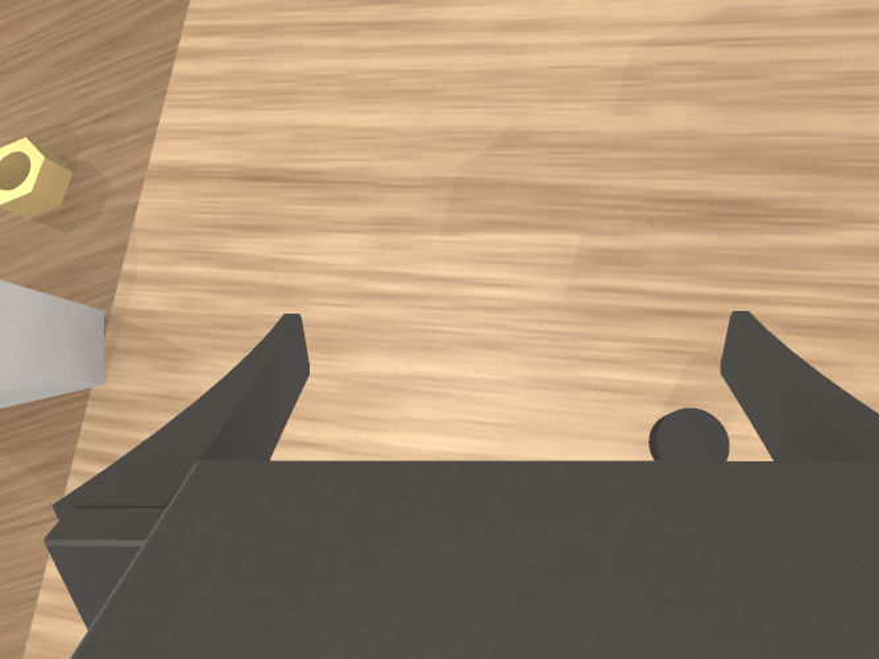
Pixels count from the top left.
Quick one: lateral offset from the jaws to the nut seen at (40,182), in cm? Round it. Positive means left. 18
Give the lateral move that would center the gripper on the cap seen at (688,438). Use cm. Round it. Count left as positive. -5
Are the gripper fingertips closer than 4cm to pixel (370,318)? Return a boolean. False
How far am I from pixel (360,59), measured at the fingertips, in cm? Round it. 15
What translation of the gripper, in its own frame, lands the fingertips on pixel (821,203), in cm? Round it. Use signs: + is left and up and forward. -10, 2, 6
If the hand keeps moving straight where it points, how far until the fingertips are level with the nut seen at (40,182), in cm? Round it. 10
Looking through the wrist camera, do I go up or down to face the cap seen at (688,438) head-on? down
